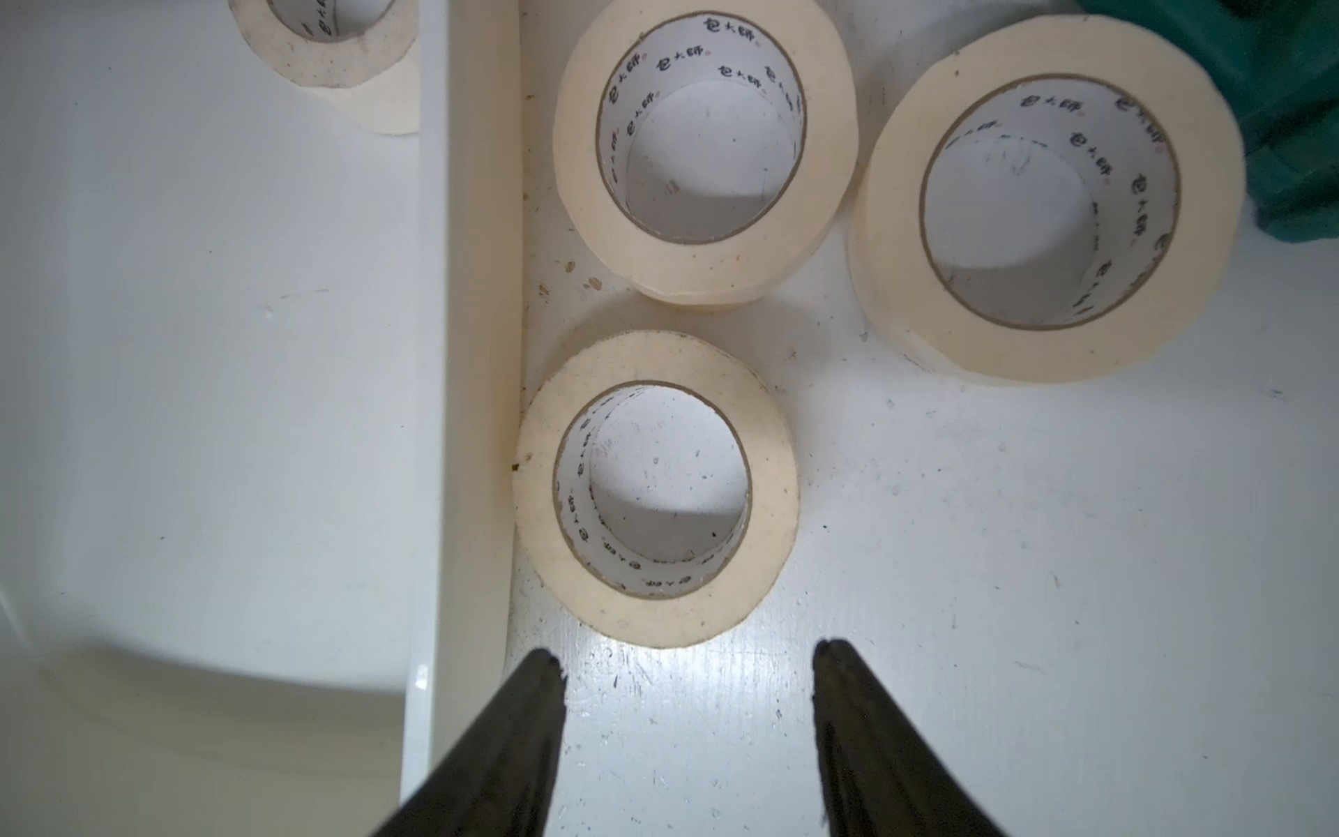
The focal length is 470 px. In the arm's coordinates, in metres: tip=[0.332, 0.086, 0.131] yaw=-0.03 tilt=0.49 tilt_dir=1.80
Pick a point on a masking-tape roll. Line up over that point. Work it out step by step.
Masking-tape roll: pixel (653, 602)
Going straight down, the gripper lands at: (720, 553)
Gap right in the picture ≈ -0.026 m
Gap up in the picture ≈ -0.019 m
Picture right, in the arm's axes = (cos(yaw), sin(yaw)) = (cos(-0.03), sin(-0.03)) = (1.000, -0.030)
Picture up, in the arm's axes = (-sin(yaw), cos(yaw)) = (0.030, 1.000)
Move = gap right · picture right + gap up · picture up = -0.026 · (1.000, -0.030) + (-0.019) · (0.030, 1.000) = (-0.027, -0.018) m
Target = tip + move = (0.332, 0.086) + (-0.027, -0.018) = (0.305, 0.068) m
Distance to move = √((-0.027)² + (-0.018)²) = 0.032 m
Lined up already (within 0.02 m)? 0.032 ≥ 0.02, so no
